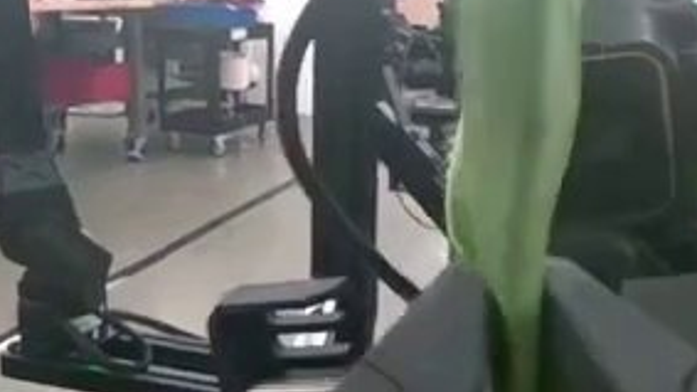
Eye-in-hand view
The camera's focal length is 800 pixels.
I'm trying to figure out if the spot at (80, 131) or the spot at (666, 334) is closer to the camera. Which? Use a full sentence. Between the spot at (80, 131) and the spot at (666, 334), the lens is nearest to the spot at (666, 334).
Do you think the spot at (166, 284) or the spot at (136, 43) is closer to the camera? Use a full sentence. Comparing how far the spot at (166, 284) and the spot at (136, 43) are from the camera, the nearer is the spot at (166, 284).
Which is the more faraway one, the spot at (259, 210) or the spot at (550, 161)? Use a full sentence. Given the spot at (259, 210) and the spot at (550, 161), the farther one from the lens is the spot at (259, 210).
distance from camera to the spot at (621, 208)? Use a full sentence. The depth of the spot at (621, 208) is 0.19 m.
